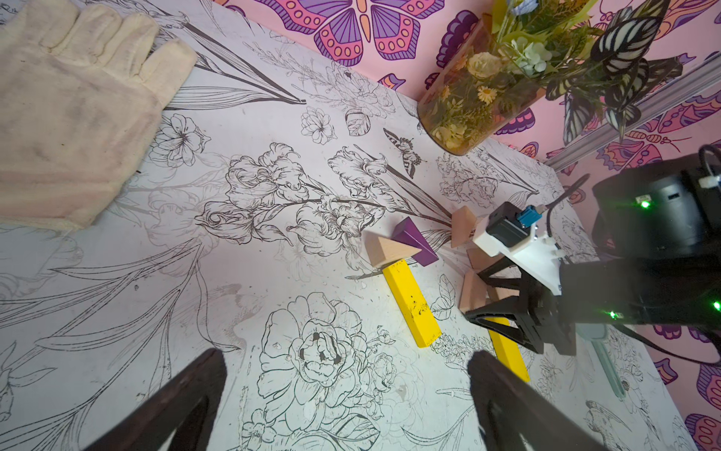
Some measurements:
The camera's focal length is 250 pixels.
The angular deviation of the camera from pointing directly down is 41°.
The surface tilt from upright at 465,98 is 5°.
